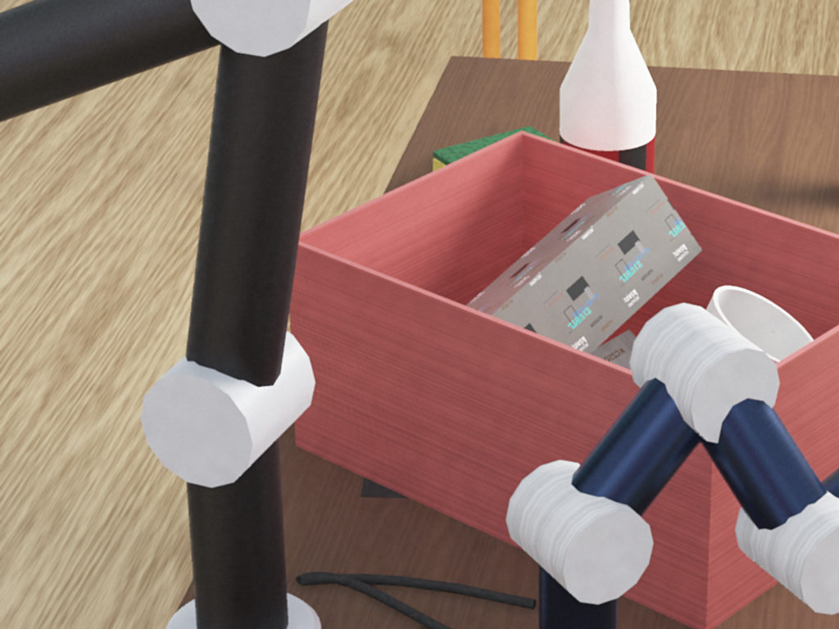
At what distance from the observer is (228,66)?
142.5 centimetres

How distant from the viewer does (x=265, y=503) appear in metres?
1.569

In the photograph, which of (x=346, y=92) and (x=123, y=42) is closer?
(x=123, y=42)

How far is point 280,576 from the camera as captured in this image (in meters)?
1.604

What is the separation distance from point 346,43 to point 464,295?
2394mm

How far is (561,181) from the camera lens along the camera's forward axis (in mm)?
1984

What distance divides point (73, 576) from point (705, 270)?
3.881 ft

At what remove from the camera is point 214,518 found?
5.143ft

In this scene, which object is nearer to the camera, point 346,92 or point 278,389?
point 278,389

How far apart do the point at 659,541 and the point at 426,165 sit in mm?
763

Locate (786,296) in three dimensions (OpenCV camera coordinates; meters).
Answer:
(0.268, -0.013, 1.868)

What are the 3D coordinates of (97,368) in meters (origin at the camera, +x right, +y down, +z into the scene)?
(-0.417, 0.071, 3.319)

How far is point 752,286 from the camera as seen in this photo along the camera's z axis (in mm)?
1887

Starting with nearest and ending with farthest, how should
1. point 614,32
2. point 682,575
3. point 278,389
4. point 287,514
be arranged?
point 278,389 → point 682,575 → point 287,514 → point 614,32

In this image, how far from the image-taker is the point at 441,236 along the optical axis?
1.957 meters

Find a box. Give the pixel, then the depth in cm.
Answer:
[594, 267], 180.1 cm

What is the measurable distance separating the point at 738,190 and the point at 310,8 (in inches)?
39.36

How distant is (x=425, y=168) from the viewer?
7.750ft
